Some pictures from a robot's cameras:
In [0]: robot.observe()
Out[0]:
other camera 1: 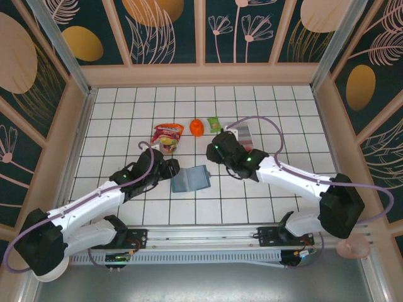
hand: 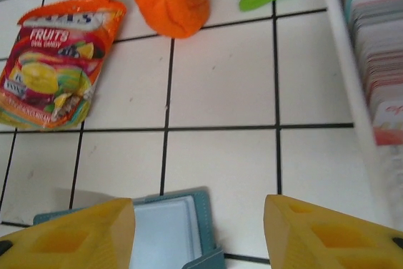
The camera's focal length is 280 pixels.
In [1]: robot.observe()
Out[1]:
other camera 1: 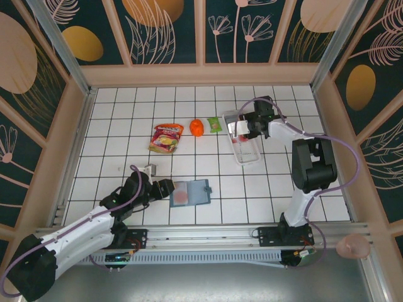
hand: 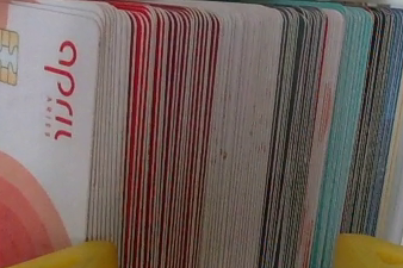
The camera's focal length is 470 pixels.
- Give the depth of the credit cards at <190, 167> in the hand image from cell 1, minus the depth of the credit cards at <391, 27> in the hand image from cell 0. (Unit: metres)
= -0.068
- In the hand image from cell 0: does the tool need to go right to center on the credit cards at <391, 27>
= Yes
